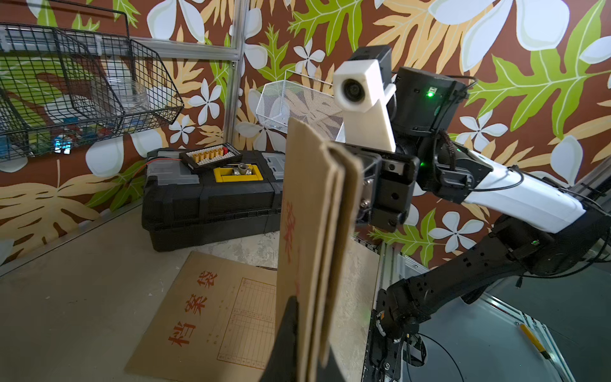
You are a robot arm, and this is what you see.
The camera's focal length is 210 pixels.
range to the spot at pixel 475,303 ... 72.0 centimeters
the spot at pixel 456,151 observed depth ... 26.0 centimeters
the spot at pixel 542,229 depth estimate ... 31.6 centimeters
the spot at pixel 408,234 z distance from camera ... 75.4 centimeters
distance from the spot at pixel 475,303 to the spot at pixel 456,151 ... 72.9 centimeters
the spot at pixel 110,43 z distance from camera ... 40.9 centimeters
nearer item, the spot at pixel 492,203 vs the spot at pixel 135,321 ... The spot at pixel 492,203
